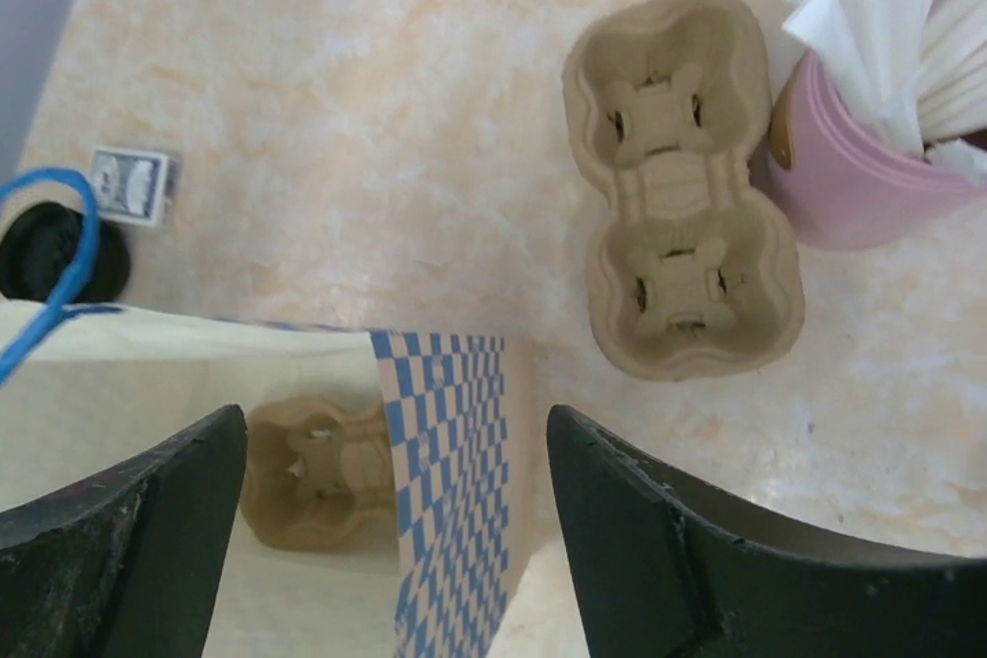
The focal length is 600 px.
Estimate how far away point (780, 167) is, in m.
0.306
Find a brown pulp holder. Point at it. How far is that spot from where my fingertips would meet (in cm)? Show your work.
Where the fingertips would meet: at (395, 415), depth ≈ 14.9 cm
Brown pulp holder: at (320, 476), depth ≈ 46.0 cm
Ahead = object depth - fingertip depth = 46.0 - 14.9 = 31.1 cm
Right of the fingertips ≈ -6.7 cm
Down from the fingertips ≈ 9.1 cm
Total distance = √(ahead² + right² + down²) = √(31.1² + (-6.7)² + 9.1²) = 33.1 cm
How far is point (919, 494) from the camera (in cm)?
34.3
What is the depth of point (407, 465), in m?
0.167
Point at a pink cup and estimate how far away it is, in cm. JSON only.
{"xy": [857, 192], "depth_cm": 26.4}
